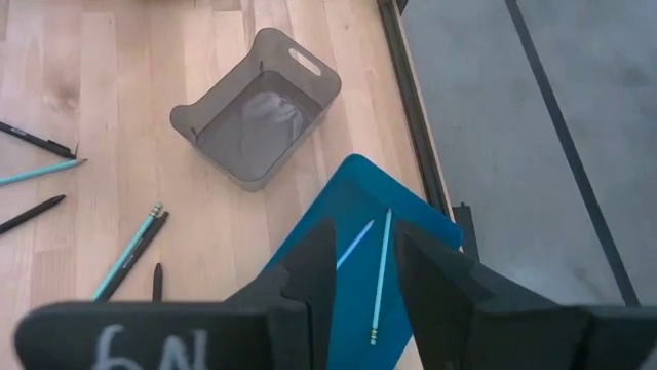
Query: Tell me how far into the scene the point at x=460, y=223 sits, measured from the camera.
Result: Looks like 89.2 centimetres.
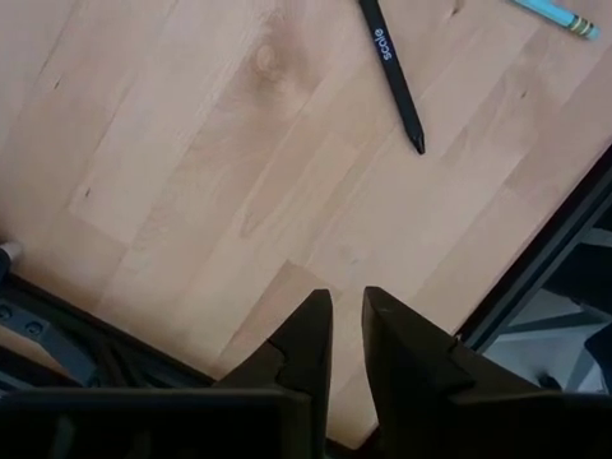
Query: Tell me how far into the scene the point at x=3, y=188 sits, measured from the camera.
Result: Looks like 25.8 centimetres.
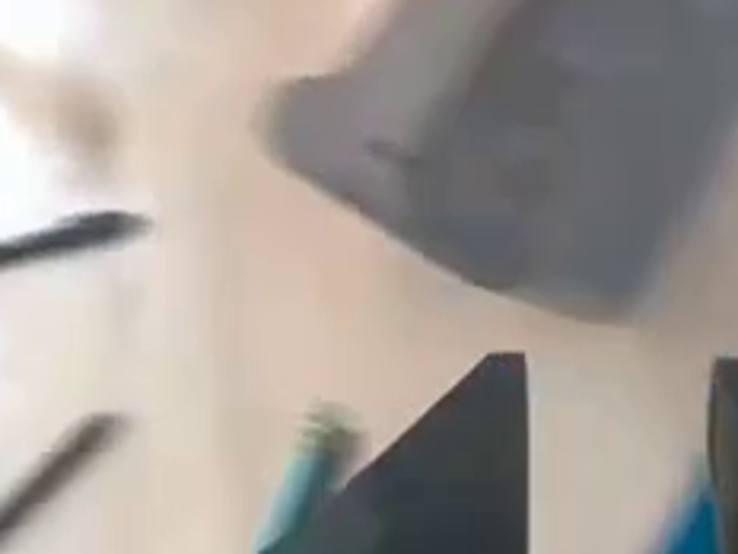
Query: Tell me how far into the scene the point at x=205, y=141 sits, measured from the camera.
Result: Looks like 51.6 centimetres.
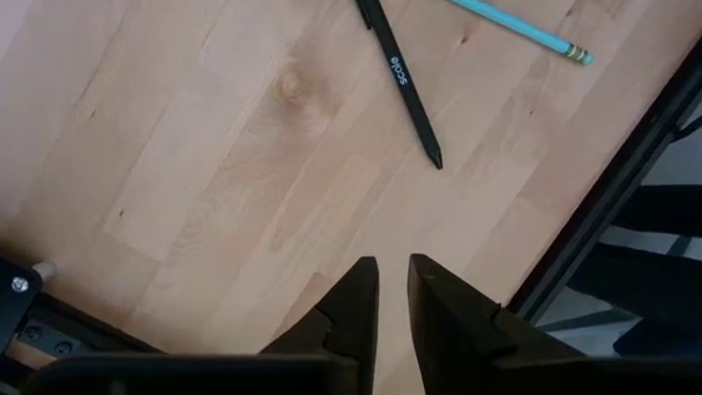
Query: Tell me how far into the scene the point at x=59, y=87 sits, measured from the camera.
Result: Looks like 24.9 centimetres.
